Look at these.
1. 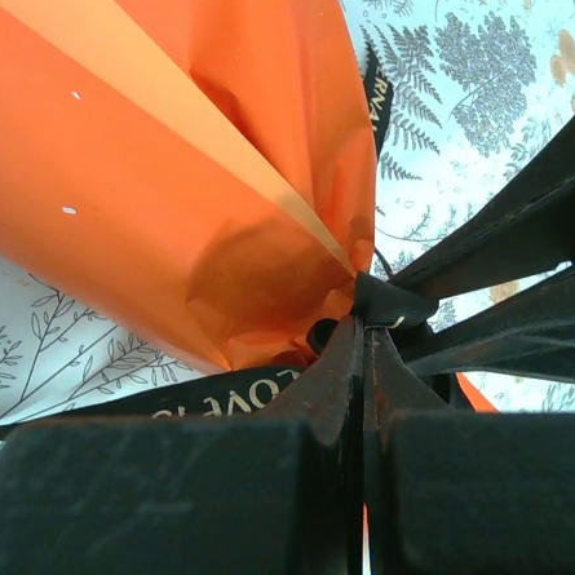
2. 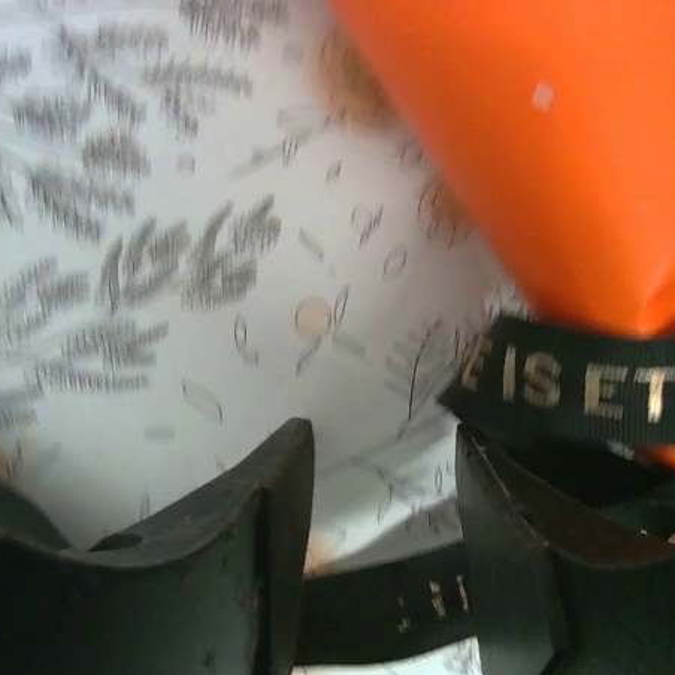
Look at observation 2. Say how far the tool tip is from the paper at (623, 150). The gap is 8.5cm.
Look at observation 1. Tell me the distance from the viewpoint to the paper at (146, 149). 14.6cm or so.
